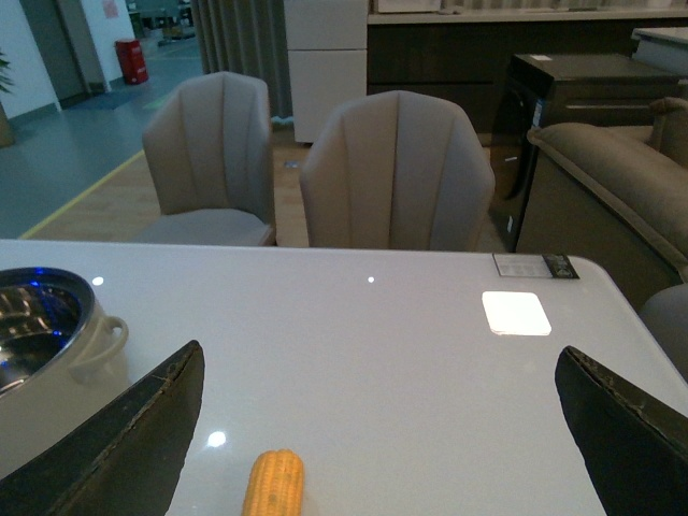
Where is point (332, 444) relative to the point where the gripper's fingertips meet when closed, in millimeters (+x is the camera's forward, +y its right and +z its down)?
(374, -21, 180)

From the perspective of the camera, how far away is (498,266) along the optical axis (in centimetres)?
78.1

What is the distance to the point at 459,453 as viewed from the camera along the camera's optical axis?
0.467 m

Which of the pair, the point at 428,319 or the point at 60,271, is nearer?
the point at 60,271

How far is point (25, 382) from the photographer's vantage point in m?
0.362

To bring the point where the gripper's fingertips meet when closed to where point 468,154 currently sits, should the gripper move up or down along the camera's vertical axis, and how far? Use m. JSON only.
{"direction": "up", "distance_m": 0.273}

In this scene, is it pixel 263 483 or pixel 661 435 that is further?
pixel 263 483

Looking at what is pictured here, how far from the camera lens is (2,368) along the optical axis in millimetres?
500

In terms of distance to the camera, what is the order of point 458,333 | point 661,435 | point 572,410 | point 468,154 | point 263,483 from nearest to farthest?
1. point 661,435
2. point 572,410
3. point 263,483
4. point 458,333
5. point 468,154

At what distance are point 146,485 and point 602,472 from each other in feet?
0.288

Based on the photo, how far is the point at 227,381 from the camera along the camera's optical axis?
0.555 meters

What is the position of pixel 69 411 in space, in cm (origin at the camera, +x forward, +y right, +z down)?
(40.5, -26.3, 14.2)

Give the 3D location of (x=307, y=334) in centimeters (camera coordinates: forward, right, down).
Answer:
(63.6, -5.4, 10.7)

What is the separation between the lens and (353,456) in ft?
1.514

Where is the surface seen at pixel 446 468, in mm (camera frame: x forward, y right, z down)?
(452, 109, 218)

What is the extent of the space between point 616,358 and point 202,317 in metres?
0.607

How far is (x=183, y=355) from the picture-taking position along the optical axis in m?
0.092

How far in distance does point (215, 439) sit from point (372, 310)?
0.305 metres

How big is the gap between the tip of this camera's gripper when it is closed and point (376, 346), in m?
0.523

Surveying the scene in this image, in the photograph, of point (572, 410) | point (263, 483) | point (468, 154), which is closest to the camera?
point (572, 410)

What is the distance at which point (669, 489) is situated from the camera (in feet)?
0.230

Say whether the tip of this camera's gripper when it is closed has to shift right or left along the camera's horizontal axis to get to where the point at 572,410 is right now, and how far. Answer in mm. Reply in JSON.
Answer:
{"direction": "right", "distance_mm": 43}

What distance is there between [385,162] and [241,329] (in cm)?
57.8

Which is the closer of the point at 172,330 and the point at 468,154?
the point at 172,330

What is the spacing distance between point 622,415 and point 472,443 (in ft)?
1.458

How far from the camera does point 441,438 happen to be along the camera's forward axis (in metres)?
0.484
